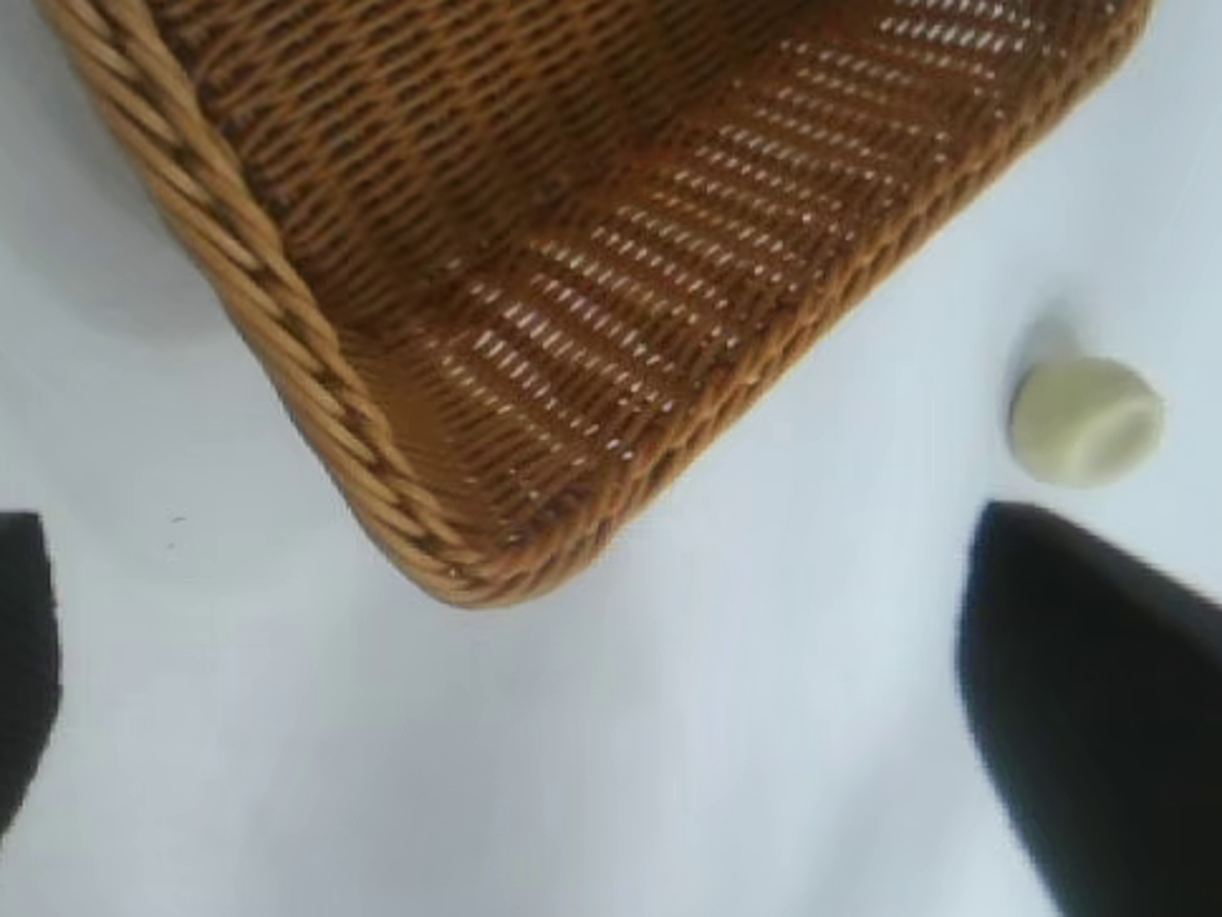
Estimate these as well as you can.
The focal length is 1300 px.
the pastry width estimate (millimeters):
59
